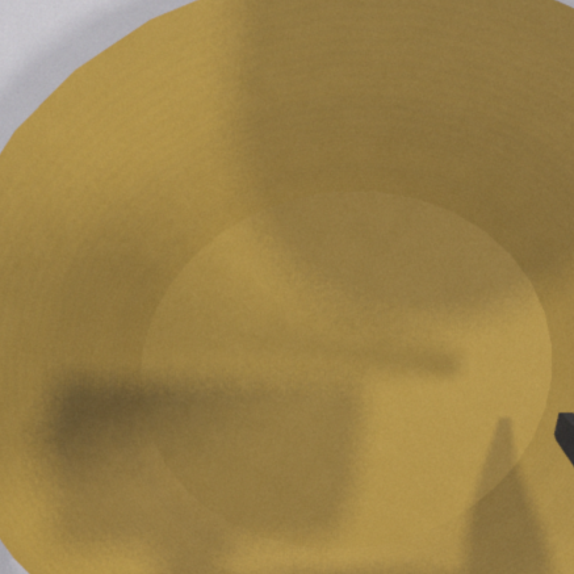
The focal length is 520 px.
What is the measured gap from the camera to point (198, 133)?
0.08m

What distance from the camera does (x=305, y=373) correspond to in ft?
0.33

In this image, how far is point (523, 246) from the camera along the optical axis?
0.09 meters

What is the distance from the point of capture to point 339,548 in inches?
4.58

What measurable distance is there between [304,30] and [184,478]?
88mm

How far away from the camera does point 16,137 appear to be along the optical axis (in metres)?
0.07

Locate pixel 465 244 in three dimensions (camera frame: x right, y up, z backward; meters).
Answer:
(0.031, 0.007, -0.091)

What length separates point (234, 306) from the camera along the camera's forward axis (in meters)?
0.10

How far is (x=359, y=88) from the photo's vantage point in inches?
2.93

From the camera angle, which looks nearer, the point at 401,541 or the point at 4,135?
the point at 4,135

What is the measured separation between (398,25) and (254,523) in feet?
0.33

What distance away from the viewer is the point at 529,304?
3.77 inches

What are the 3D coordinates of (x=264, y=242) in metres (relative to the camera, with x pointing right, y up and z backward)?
(-0.004, 0.008, -0.090)

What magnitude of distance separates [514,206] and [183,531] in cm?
9.1

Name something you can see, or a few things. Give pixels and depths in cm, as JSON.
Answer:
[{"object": "plate", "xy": [314, 315], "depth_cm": 9.6}]

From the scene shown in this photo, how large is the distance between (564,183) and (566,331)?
0.098ft
